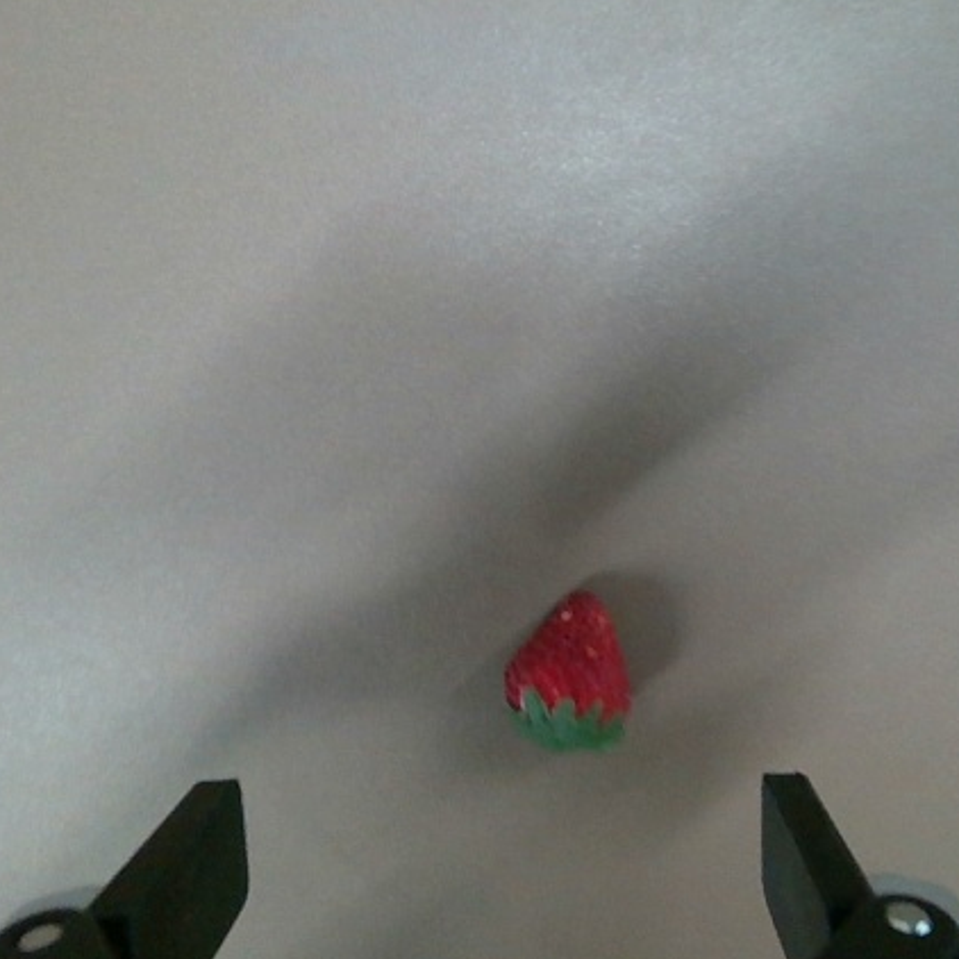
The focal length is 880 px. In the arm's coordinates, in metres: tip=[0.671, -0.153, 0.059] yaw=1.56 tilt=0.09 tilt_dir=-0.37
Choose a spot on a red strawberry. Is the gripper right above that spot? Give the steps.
Red strawberry: at (569, 694)
Going straight down, the gripper lands at: (519, 692)
Offset right in the picture: about 0.011 m
Offset up in the picture: about 0.001 m
Picture right, in the arm's axes = (cos(yaw), sin(yaw)) = (cos(1.56), sin(1.56)) = (0.011, 1.000)
Picture up, in the arm's axes = (-sin(yaw), cos(yaw)) = (-1.000, 0.011)
Move = offset right * picture right + offset up * picture up = 0.011 * (0.011, 1.000) + 0.001 * (-1.000, 0.011) = (-0.001, 0.011) m
New position = tip + move = (0.671, -0.153) + (-0.001, 0.011) = (0.670, -0.142) m
Length of the move = sqrt((-0.001)^2 + 0.011^2) = 0.011 m
Lined up (within 0.02 m)? 0.011 < 0.02, so yes
